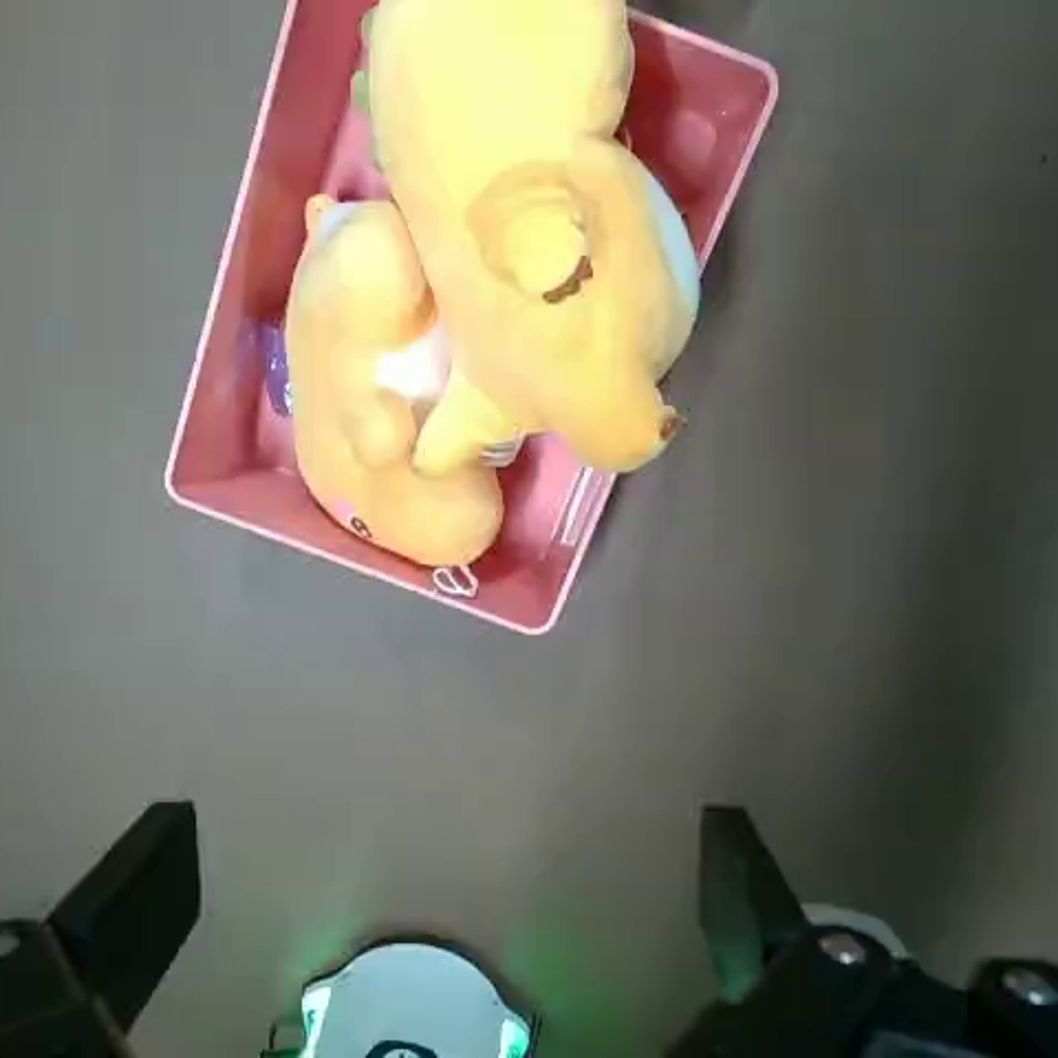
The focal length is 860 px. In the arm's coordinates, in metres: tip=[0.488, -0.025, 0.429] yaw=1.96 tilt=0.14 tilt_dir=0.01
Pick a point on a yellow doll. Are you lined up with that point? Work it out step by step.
Yellow doll: at (360, 320)
Spot straight below the gripper: (530, 455)
Gap right in the image ~ -0.080 m
Gap up in the image ~ 0.088 m
Image right, in the arm's axes = (cos(yaw), sin(yaw)) = (cos(1.96), sin(1.96)) = (-0.379, 0.925)
Image up, in the arm's axes = (-sin(yaw), cos(yaw)) = (-0.925, -0.379)
Move = gap right * image right + gap up * image up = -0.080 * (-0.379, 0.925) + 0.088 * (-0.925, -0.379) = (-0.051, -0.107) m
Target = tip + move = (0.488, -0.025) + (-0.051, -0.107) = (0.437, -0.132) m
Length of the move = sqrt((-0.051)**2 + (-0.107)**2) = 0.119 m
Lined up (within 0.02 m)? 0.119 >= 0.02, so no
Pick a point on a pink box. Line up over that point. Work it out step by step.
Pink box: at (704, 98)
Spot straight below the gripper: (530, 455)
Gap right in the image ~ 0.096 m
Gap up in the image ~ 0.203 m
Image right, in the arm's axes = (cos(yaw), sin(yaw)) = (cos(1.96), sin(1.96)) = (-0.379, 0.925)
Image up, in the arm's axes = (-sin(yaw), cos(yaw)) = (-0.925, -0.379)
Move = gap right * image right + gap up * image up = 0.096 * (-0.379, 0.925) + 0.203 * (-0.925, -0.379) = (-0.224, 0.012) m
Target = tip + move = (0.488, -0.025) + (-0.224, 0.012) = (0.264, -0.013) m
Length of the move = sqrt((-0.224)**2 + 0.012**2) = 0.224 m
Lined up before moving (within 0.02 m)? 0.224 >= 0.02, so no
